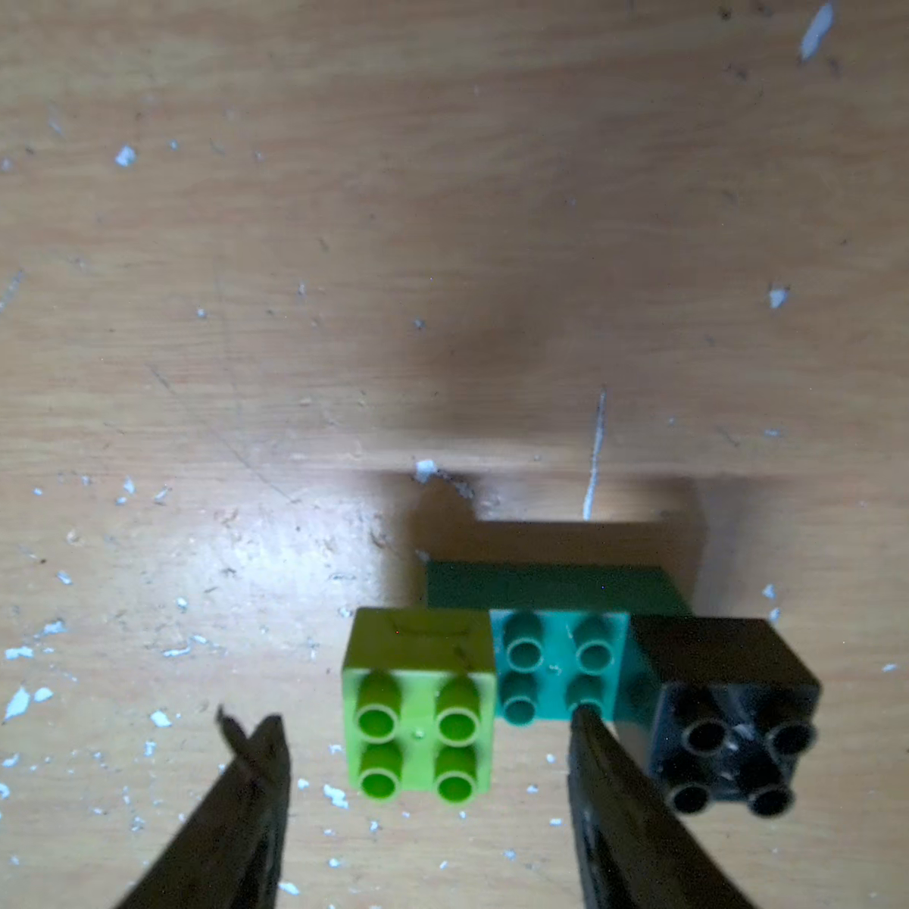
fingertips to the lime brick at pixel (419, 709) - 0.2 inches
